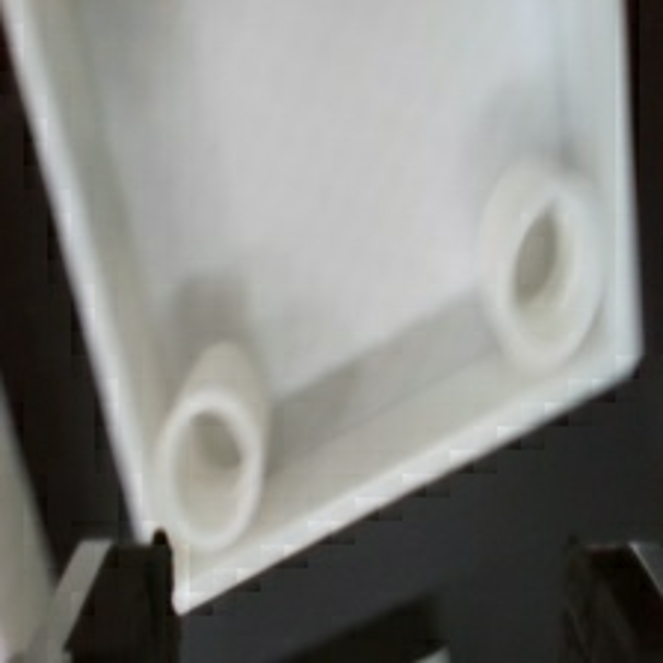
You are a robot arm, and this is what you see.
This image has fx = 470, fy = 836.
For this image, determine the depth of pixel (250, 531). I'd say 17.3 cm.
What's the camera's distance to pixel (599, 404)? That's 19.2 cm.
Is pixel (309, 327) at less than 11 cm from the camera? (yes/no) No.
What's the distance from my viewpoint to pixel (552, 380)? Maybe 16.5 cm.
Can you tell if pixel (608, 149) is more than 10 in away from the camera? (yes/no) No.
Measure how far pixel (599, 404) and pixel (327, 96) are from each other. Estimated: 13.1 cm.
